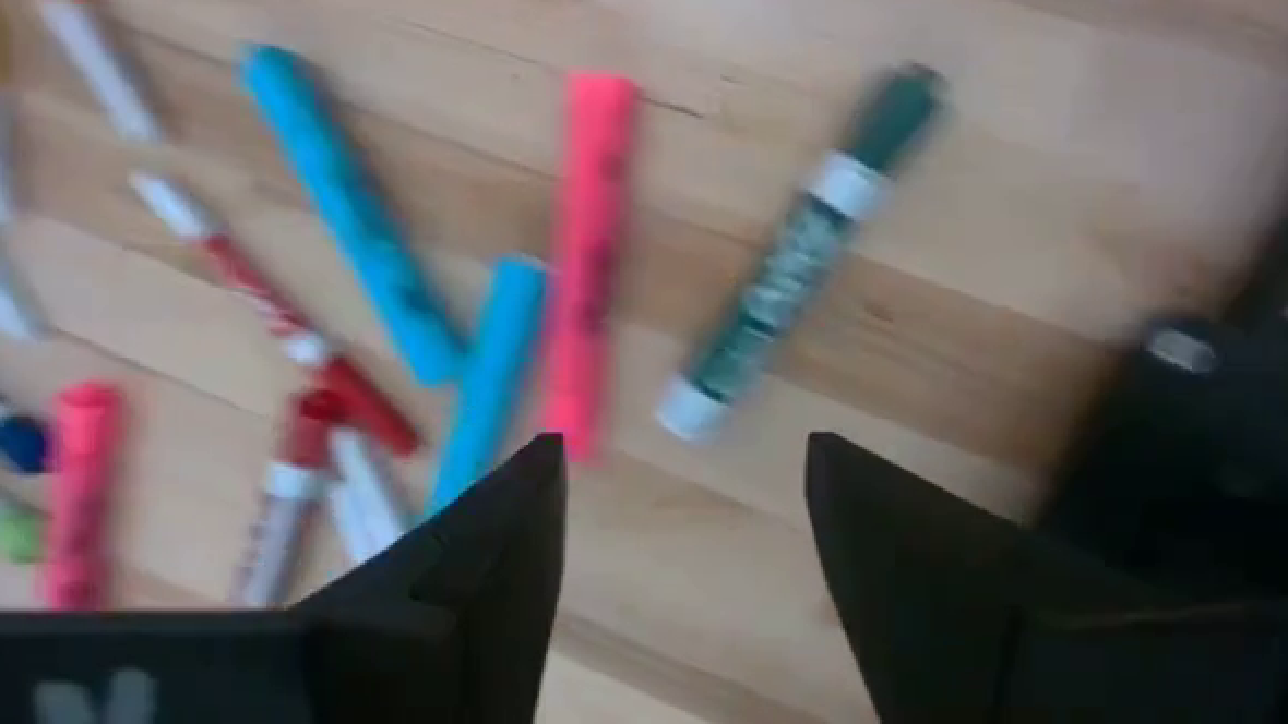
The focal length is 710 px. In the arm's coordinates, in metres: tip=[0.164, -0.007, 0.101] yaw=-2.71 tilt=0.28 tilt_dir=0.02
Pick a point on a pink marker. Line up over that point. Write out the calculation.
Pink marker: pixel (581, 245)
Spot straight below the gripper: (745, 316)
Gap right in the picture ≈ -0.050 m
Gap up in the picture ≈ 0.018 m
Picture right, in the arm's axes = (cos(yaw), sin(yaw)) = (cos(-2.71), sin(-2.71)) = (-0.908, -0.418)
Picture up, in the arm's axes = (-sin(yaw), cos(yaw)) = (0.418, -0.908)
Move = gap right · picture right + gap up · picture up = -0.050 · (-0.908, -0.418) + 0.018 · (0.418, -0.908) = (0.053, 0.005) m
New position = tip + move = (0.164, -0.007) + (0.053, 0.005) = (0.217, -0.002) m
Length of the move = √(0.053² + 0.005²) = 0.053 m
Lined up before the move (within 0.02 m)? 0.053 ≥ 0.02, so no
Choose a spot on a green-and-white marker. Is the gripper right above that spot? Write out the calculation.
Green-and-white marker: pixel (804, 256)
Spot straight below the gripper: (745, 316)
Gap right in the picture ≈ 0.016 m
Gap up in the picture ≈ 0.018 m
Picture right, in the arm's axes = (cos(yaw), sin(yaw)) = (cos(-2.71), sin(-2.71)) = (-0.908, -0.418)
Picture up, in the arm's axes = (-sin(yaw), cos(yaw)) = (0.418, -0.908)
Move = gap right · picture right + gap up · picture up = 0.016 · (-0.908, -0.418) + 0.018 · (0.418, -0.908) = (-0.007, -0.023) m
New position = tip + move = (0.164, -0.007) + (-0.007, -0.023) = (0.157, -0.030) m
Length of the move = √((-0.007)² + (-0.023)²) = 0.024 m
Lined up (within 0.02 m)? 0.024 ≥ 0.02, so no
